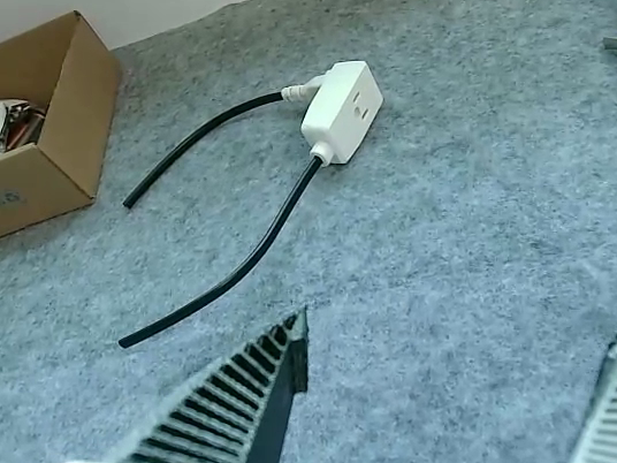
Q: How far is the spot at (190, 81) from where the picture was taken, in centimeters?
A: around 46.3 cm
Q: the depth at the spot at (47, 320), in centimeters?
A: around 32.8 cm
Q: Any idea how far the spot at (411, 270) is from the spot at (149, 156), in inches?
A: around 9.6 in
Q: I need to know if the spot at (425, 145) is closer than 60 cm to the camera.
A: yep
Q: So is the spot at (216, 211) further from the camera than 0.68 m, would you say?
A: nope
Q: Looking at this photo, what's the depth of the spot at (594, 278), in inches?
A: around 8.5 in
